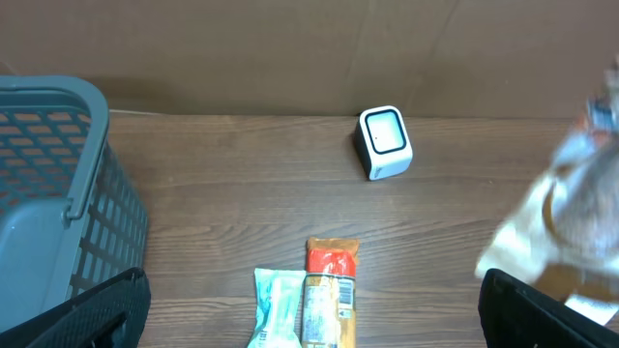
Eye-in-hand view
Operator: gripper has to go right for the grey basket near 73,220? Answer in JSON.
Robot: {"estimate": false}
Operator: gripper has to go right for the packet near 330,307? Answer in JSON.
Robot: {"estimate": true}
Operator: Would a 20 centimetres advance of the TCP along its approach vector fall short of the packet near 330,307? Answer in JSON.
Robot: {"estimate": true}
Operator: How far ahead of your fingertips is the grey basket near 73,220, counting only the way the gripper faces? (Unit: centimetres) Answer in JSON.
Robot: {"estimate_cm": 18}
